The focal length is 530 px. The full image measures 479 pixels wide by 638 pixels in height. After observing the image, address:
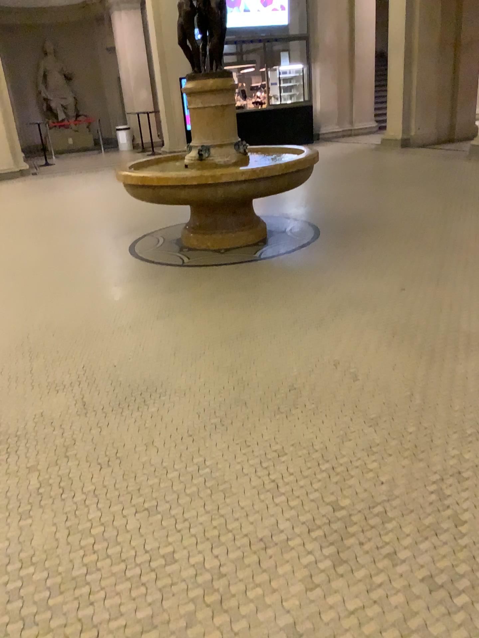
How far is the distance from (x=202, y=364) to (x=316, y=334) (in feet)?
2.35

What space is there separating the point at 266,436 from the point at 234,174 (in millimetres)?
2834

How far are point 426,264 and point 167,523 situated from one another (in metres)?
3.07

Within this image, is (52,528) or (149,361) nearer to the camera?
(52,528)

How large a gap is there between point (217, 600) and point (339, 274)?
2909 millimetres

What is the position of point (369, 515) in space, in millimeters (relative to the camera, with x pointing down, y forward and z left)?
(691, 1795, -443)

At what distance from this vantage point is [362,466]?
80.1 inches

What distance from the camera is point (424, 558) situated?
1.62 metres

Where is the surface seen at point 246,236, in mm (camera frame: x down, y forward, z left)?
(-678, 4777, -77)

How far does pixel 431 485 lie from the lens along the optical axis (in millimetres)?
1901

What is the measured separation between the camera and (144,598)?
61.8 inches

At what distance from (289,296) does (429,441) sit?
5.80 ft

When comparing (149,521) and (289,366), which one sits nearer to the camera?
(149,521)

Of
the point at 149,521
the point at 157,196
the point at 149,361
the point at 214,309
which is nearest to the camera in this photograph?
the point at 149,521

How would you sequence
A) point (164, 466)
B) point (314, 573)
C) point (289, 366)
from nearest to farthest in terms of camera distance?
point (314, 573) → point (164, 466) → point (289, 366)

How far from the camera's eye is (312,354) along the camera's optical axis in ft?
9.58

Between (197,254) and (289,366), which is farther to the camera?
(197,254)

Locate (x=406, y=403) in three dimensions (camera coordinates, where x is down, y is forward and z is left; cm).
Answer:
(42, 240, -76)

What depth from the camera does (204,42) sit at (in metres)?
4.80

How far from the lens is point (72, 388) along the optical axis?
2797 mm

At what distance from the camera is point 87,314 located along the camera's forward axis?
12.4 feet

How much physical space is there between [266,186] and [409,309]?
6.14ft

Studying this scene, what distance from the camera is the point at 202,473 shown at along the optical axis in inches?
81.6
